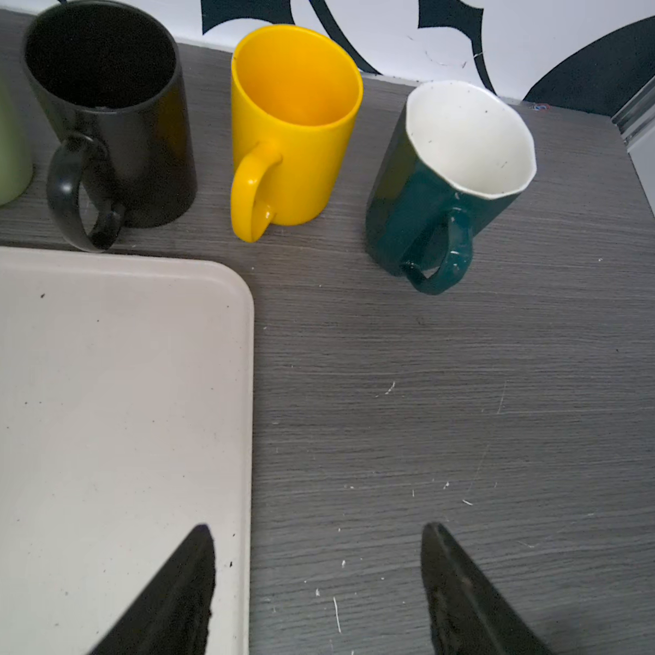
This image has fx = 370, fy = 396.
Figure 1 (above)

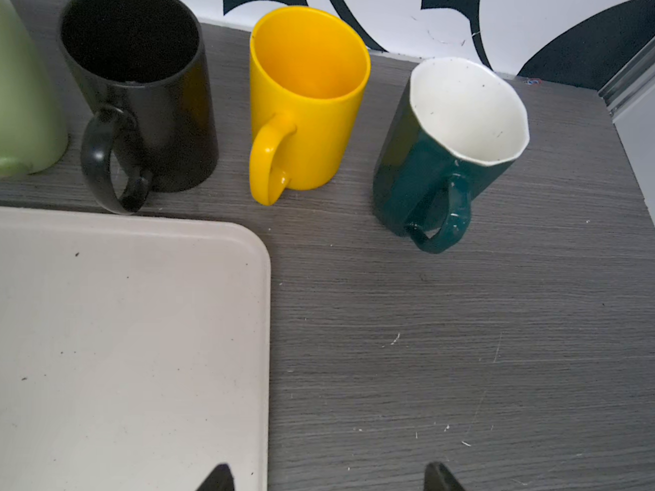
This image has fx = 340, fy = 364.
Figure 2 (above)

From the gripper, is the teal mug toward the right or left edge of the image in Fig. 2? right
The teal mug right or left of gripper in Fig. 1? right
